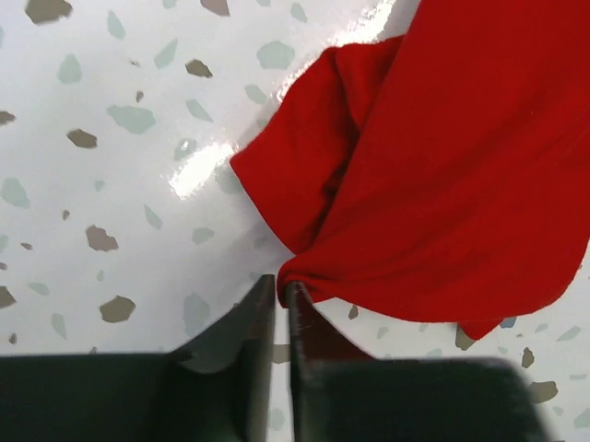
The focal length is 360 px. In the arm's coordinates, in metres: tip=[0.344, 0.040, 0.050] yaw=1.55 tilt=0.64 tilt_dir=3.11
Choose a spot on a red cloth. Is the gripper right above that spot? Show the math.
Red cloth: at (418, 168)
Going straight down, the gripper lands at: (283, 254)
Gap right in the picture: about 0.060 m
Gap up in the picture: about 0.047 m
Picture right, in the arm's axes = (cos(yaw), sin(yaw)) = (cos(1.55), sin(1.55)) = (0.021, 1.000)
Picture up, in the arm's axes = (-sin(yaw), cos(yaw)) = (-1.000, 0.021)
Move = gap right * picture right + gap up * picture up = 0.060 * (0.021, 1.000) + 0.047 * (-1.000, 0.021) = (-0.046, 0.061) m
Goal = tip + move = (0.344, 0.040) + (-0.046, 0.061) = (0.298, 0.101) m
Distance to move = sqrt((-0.046)^2 + 0.061^2) = 0.076 m
Lined up (within 0.02 m)? 0.076 >= 0.02, so no
